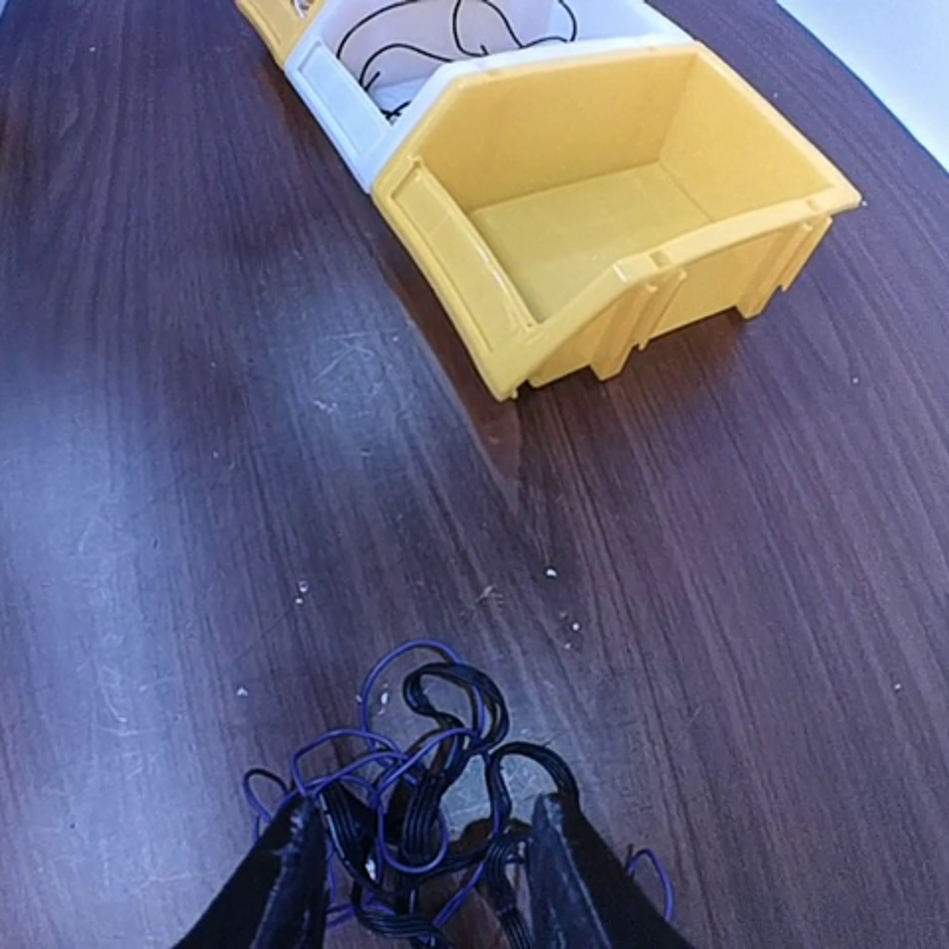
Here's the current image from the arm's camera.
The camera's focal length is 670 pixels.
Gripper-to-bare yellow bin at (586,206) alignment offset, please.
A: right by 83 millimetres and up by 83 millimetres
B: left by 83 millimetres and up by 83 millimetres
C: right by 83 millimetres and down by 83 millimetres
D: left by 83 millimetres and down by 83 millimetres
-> A
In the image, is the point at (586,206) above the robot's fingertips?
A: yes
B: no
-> A
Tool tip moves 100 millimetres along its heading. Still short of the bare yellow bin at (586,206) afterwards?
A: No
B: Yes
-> B
